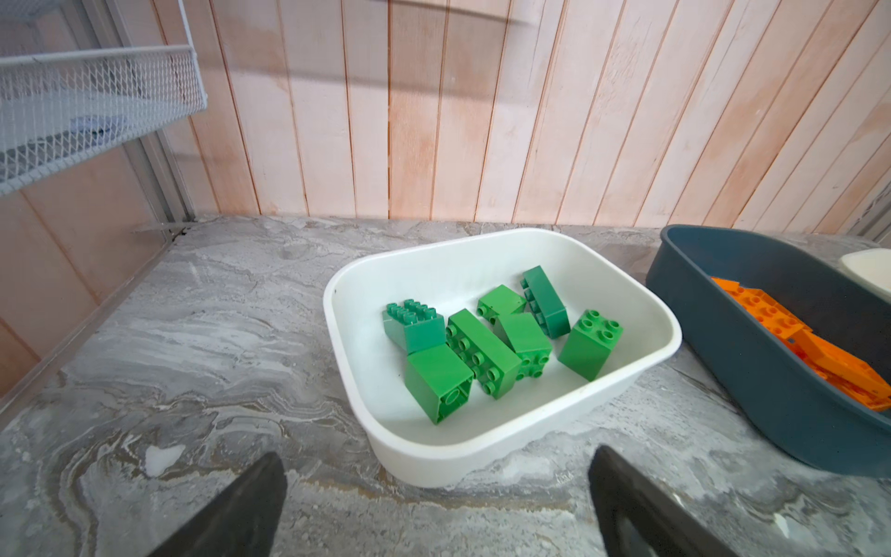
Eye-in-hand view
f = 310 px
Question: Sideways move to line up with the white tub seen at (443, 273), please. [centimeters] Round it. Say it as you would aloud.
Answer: Right: one centimetre

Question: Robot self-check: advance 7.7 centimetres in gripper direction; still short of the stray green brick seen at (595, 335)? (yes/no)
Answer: Yes

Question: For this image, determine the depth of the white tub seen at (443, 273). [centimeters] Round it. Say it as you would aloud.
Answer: Twenty-nine centimetres

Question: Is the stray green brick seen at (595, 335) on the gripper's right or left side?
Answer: Right

